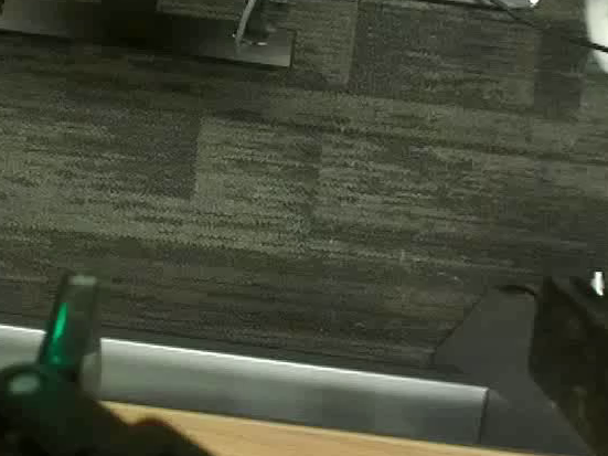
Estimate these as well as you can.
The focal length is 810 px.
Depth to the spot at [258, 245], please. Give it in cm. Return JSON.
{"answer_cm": 157.4}
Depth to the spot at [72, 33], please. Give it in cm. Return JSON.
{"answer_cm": 137.0}
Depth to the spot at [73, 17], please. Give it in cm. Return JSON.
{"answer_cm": 136.7}
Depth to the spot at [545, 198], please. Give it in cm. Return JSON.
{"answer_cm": 166.3}
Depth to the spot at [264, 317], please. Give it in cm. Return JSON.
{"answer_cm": 158.3}
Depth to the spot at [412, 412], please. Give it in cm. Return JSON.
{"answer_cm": 124.7}
